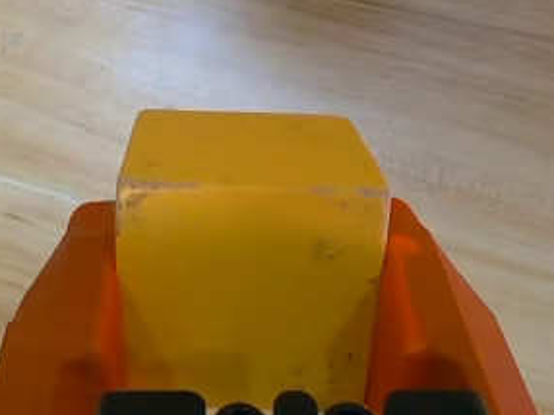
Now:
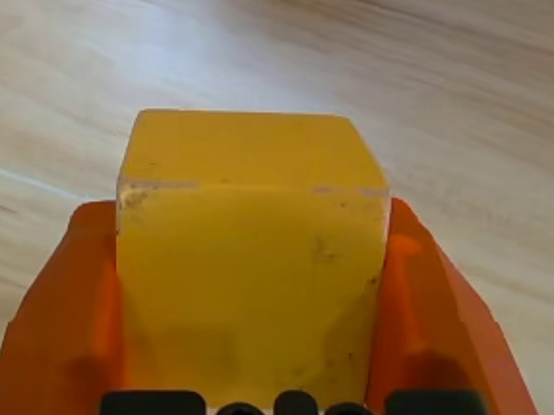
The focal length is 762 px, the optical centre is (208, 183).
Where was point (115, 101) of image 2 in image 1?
[115, 109]
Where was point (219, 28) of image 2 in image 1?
[205, 31]
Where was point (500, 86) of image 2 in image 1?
[477, 69]
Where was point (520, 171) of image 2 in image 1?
[504, 151]
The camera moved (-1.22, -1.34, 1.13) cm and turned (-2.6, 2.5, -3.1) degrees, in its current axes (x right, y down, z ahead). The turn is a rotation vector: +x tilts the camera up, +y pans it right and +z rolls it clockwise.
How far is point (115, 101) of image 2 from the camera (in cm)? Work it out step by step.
Match in image 1: (115, 109)
Lens distortion: small
Corrected for the turn = (115, 109) rotated by (2.6, -2.5, 3.1) degrees = (86, 67)
Parallax in y = 67 - 101 = -34 px
Pixels from centre = 67 - 183 = -116 px
Depth = (focal length * move down - pixels from centre * move ahead) / parallax = (762 * (-1.34) - (-116) * 1.13) / (-34) = (-1021.08 - (-131.08)) / (-34) = -890 / (-34) = 26.2 cm
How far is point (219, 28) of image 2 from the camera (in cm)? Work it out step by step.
Match in image 1: (205, 31)
Lens distortion: small
Corrected for the turn = (205, 31) rotated by (2.6, -2.5, 3.1) degrees = (181, -6)
Parallax in x = 181 - 219 = -38 px
Pixels from centre = 181 - 208 = -27 px
Depth = (focal length * move right - pixels from centre * move ahead) / parallax = (762 * (-1.22) - (-27) * 1.13) / (-38) = (-929.64 - (-30.51)) / (-38) = -899.13 / (-38) = 23.7 cm
